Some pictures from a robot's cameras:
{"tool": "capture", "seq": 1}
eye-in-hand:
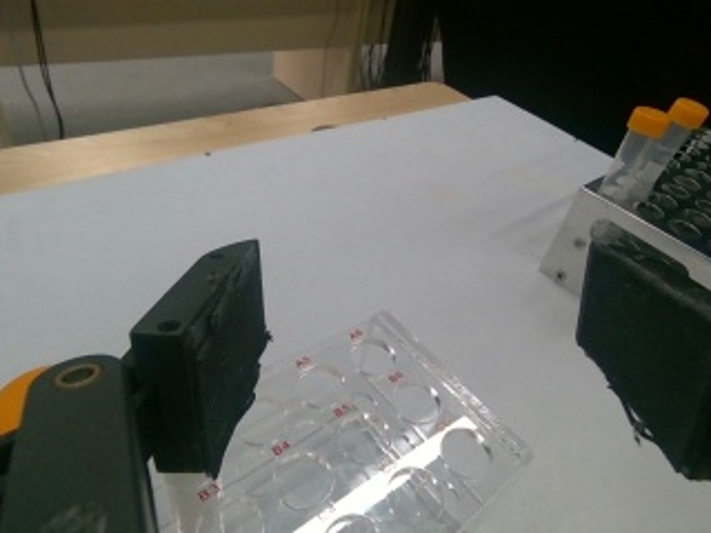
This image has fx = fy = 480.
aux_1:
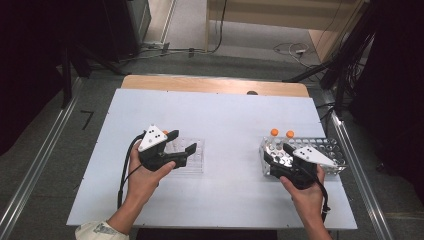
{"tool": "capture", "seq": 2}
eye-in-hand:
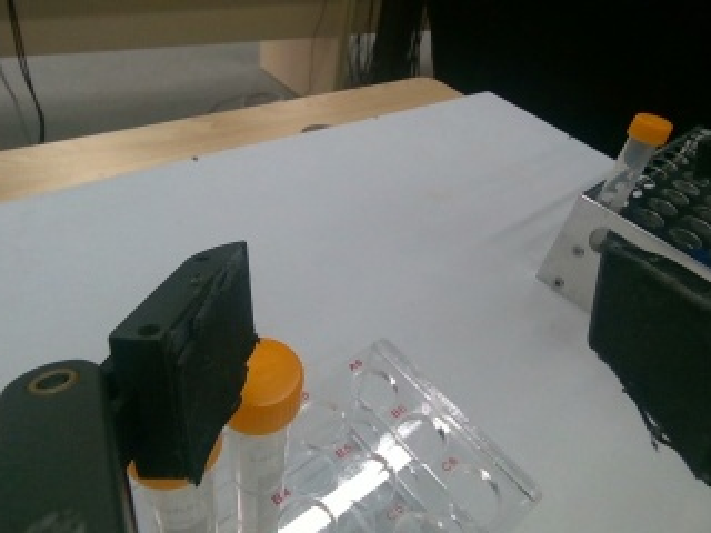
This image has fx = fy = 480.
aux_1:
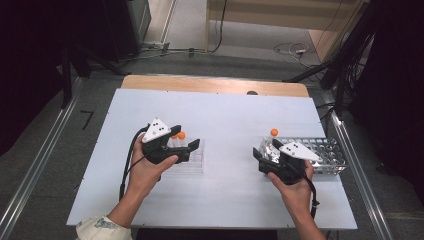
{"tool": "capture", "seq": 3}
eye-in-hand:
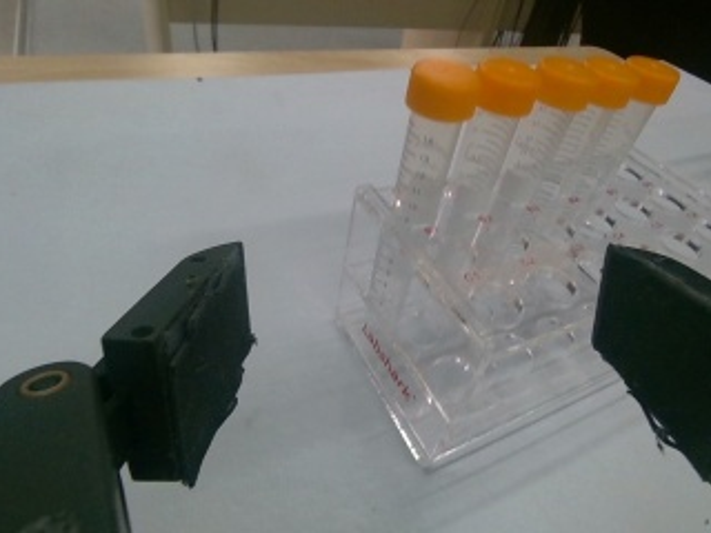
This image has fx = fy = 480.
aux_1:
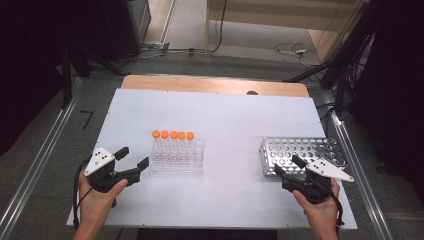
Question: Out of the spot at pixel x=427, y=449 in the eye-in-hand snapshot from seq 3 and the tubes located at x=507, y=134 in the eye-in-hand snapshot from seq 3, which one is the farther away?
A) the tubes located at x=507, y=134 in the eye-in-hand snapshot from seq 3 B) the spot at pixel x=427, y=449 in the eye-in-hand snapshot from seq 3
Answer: B

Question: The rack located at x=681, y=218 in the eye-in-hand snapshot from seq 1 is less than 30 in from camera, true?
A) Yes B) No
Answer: A

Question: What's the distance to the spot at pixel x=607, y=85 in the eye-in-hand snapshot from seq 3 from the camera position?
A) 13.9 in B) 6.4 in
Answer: B

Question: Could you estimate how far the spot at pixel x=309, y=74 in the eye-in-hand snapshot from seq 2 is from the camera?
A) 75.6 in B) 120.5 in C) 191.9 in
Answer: A

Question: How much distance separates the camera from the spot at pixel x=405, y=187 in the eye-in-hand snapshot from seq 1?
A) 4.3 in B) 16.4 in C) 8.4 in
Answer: B

